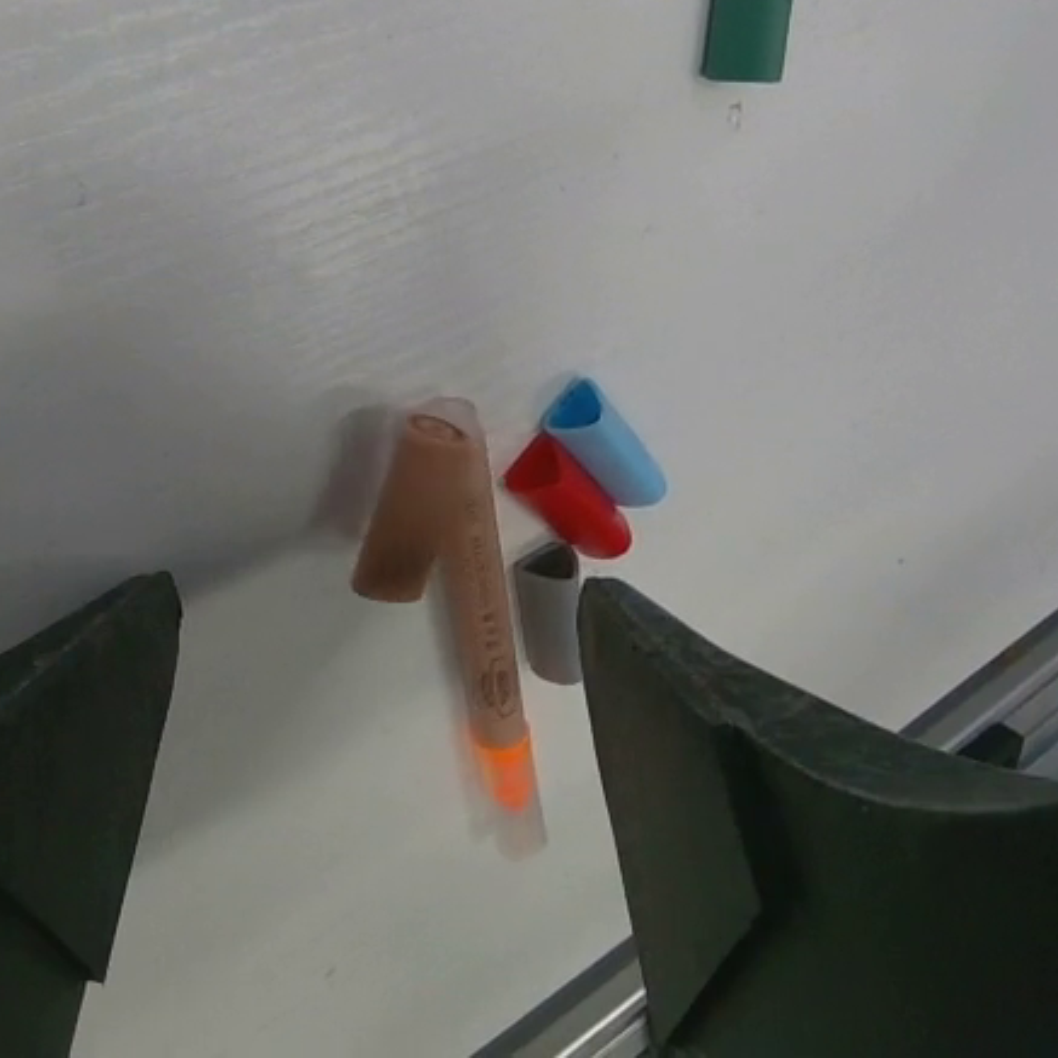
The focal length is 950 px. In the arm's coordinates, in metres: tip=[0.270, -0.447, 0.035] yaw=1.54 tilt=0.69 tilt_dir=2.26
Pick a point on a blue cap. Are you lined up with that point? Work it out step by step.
Blue cap: at (582, 417)
Where the gripper would land if it went straight down: (323, 545)
Offset right in the image ≈ 0.051 m
Offset up in the image ≈ 0.015 m
Image right, in the arm's axes = (cos(yaw), sin(yaw)) = (cos(1.54), sin(1.54)) = (0.031, 1.000)
Image up, in the arm's axes = (-sin(yaw), cos(yaw)) = (-1.000, 0.031)
Move = offset right × image right + offset up × image up = 0.051 × (0.031, 1.000) + 0.015 × (-1.000, 0.031) = (-0.013, 0.051) m
New position = tip + move = (0.270, -0.447) + (-0.013, 0.051) = (0.257, -0.396) m
Distance to move = √((-0.013)² + 0.051²) = 0.053 m
Lined up (within 0.02 m)? 0.053 ≥ 0.02, so no
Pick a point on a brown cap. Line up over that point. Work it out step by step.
Brown cap: at (432, 463)
Where the gripper would land if it went straight down: (323, 545)
Offset right in the image ≈ 0.018 m
Offset up in the image ≈ 0.013 m
Image right, in the arm's axes = (cos(yaw), sin(yaw)) = (cos(1.54), sin(1.54)) = (0.031, 1.000)
Image up, in the arm's axes = (-sin(yaw), cos(yaw)) = (-1.000, 0.031)
Move = offset right × image right + offset up × image up = 0.018 × (0.031, 1.000) + 0.013 × (-1.000, 0.031) = (-0.012, 0.018) m
New position = tip + move = (0.270, -0.447) + (-0.012, 0.018) = (0.258, -0.429) m
Distance to move = √((-0.012)² + 0.018²) = 0.022 m
Lined up before the move (within 0.02 m)? 0.022 ≥ 0.02, so no
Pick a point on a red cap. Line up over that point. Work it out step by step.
Red cap: at (543, 478)
Where the gripper would land if it went straight down: (323, 545)
Offset right in the image ≈ 0.043 m
Offset up in the image ≈ 0.003 m
Image right, in the arm's axes = (cos(yaw), sin(yaw)) = (cos(1.54), sin(1.54)) = (0.031, 1.000)
Image up, in the arm's axes = (-sin(yaw), cos(yaw)) = (-1.000, 0.031)
Move = offset right × image right + offset up × image up = 0.043 × (0.031, 1.000) + 0.003 × (-1.000, 0.031) = (-0.002, 0.043) m
New position = tip + move = (0.270, -0.447) + (-0.002, 0.043) = (0.268, -0.404) m
Distance to move = √((-0.002)² + 0.043²) = 0.043 m
Lined up before the move (within 0.02 m)? 0.043 ≥ 0.02, so no
